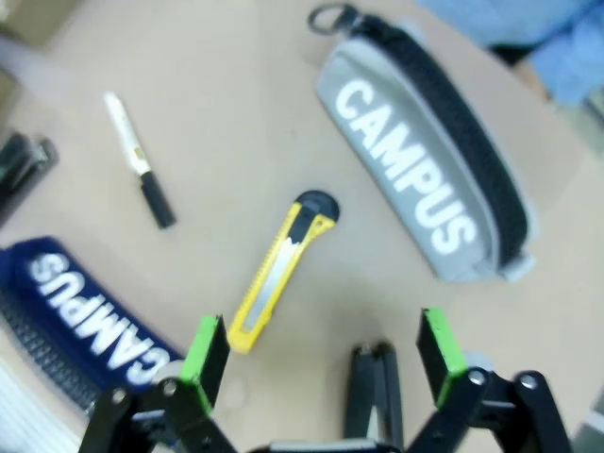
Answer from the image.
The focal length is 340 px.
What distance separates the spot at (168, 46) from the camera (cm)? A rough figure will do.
28

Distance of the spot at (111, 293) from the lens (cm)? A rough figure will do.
27

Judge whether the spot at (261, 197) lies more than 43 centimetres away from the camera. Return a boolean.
False

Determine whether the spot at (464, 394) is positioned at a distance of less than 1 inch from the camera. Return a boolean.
False

